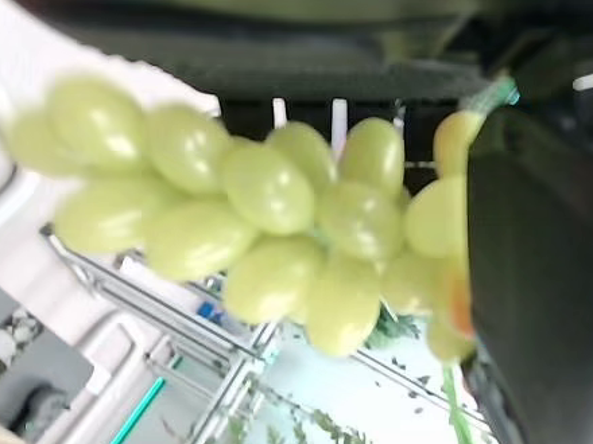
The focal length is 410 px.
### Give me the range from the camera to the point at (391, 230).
107 millimeters.

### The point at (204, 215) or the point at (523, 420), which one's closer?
The point at (523, 420).

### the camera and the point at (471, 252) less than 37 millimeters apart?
No.

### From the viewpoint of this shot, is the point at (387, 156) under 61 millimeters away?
No.

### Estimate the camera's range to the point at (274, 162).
97 millimeters.

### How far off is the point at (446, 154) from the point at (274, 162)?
43 millimeters.

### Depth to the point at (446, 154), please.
100 millimeters.

